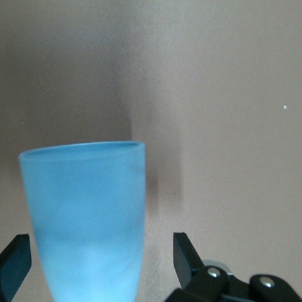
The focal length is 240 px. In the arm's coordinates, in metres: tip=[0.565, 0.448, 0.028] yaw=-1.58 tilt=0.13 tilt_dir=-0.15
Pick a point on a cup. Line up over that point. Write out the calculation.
Cup: pixel (82, 213)
Where the gripper would land: (102, 240)
Error right in the picture ≈ -0.009 m
Error up in the picture ≈ 0.027 m
Picture right, in the arm's axes = (cos(yaw), sin(yaw)) = (cos(-1.58), sin(-1.58)) = (-0.009, -1.000)
Picture up, in the arm's axes = (-sin(yaw), cos(yaw)) = (1.000, -0.009)
Move = error right × picture right + error up × picture up = -0.009 × (-0.009, -1.000) + 0.027 × (1.000, -0.009) = (0.027, 0.009) m
Goal = tip + move = (0.565, 0.448) + (0.027, 0.009) = (0.592, 0.457) m
Distance to move = √(0.027² + 0.009²) = 0.028 m
Already lined up (within 0.02 m)? 0.028 ≥ 0.02, so no
